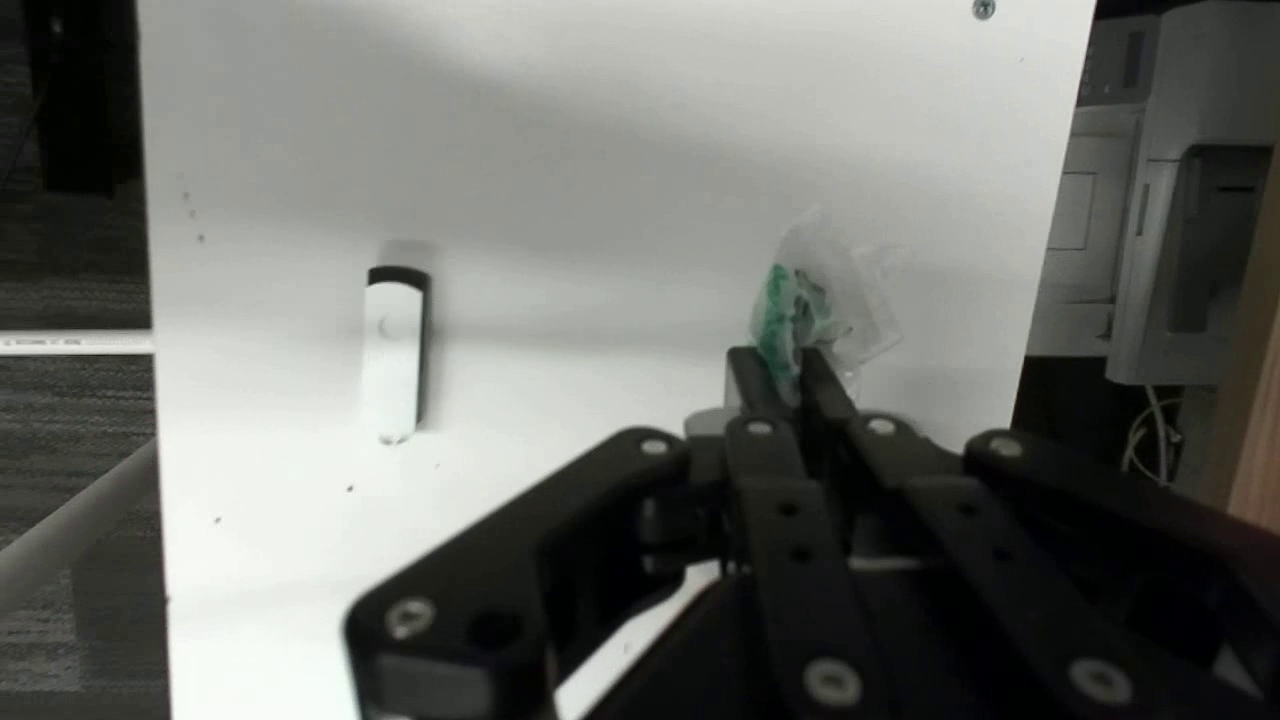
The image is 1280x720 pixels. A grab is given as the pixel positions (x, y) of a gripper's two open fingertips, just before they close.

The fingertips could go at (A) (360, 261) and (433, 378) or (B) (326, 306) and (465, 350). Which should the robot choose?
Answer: B

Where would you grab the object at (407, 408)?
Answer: [[326, 320], [464, 353]]

